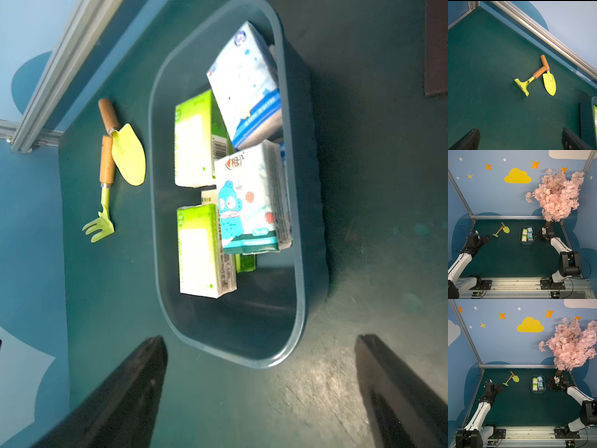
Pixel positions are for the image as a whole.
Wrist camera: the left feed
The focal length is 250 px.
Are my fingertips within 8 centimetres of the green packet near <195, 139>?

No

